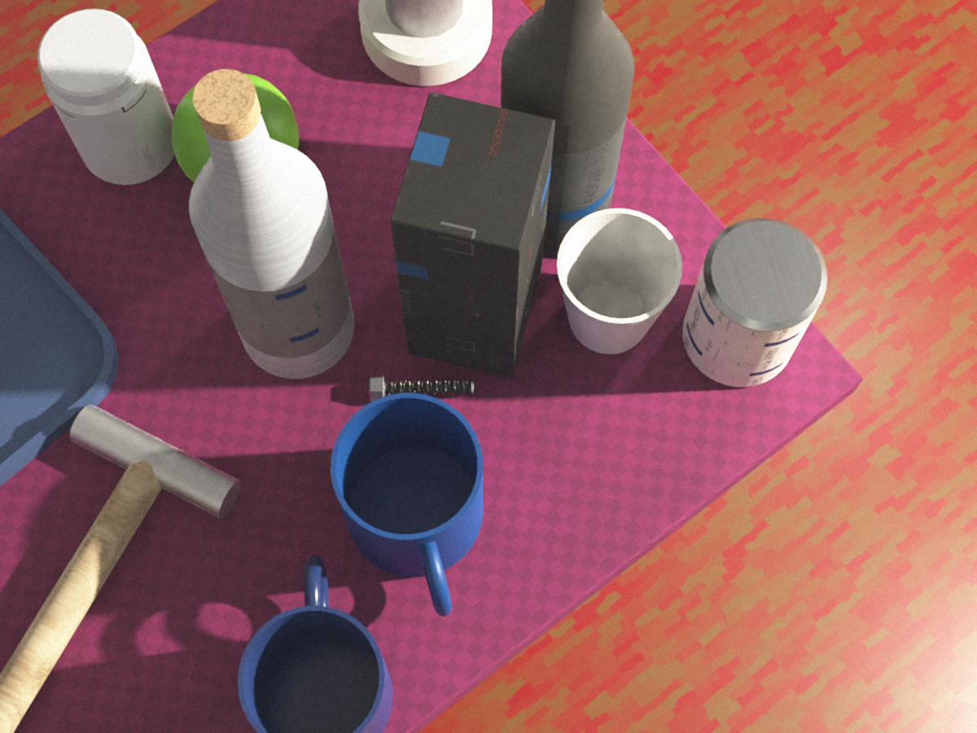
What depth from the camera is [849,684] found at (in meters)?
1.804

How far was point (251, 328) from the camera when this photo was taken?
0.916 metres

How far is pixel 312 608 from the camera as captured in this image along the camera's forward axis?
859mm

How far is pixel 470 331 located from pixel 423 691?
8.76 inches

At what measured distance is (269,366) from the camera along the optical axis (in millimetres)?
979

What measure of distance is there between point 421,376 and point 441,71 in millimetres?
219

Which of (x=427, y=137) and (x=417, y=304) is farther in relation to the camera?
(x=417, y=304)

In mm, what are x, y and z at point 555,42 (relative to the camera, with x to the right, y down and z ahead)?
(36, -174, 809)

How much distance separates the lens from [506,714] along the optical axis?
1.791 metres

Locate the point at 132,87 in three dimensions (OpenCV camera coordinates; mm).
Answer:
(-223, -175, 945)

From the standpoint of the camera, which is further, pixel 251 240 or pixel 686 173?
pixel 686 173

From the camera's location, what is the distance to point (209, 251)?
2.698 ft

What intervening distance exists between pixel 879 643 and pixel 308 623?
43.63 inches

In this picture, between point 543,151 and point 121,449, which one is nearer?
point 543,151

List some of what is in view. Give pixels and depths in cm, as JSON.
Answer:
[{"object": "hammer", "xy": [106, 542], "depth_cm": 92.9}, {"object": "cup", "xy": [617, 277], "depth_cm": 100.6}]

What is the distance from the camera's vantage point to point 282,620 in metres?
0.861

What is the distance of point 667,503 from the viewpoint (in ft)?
3.162

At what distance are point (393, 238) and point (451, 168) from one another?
0.050 metres
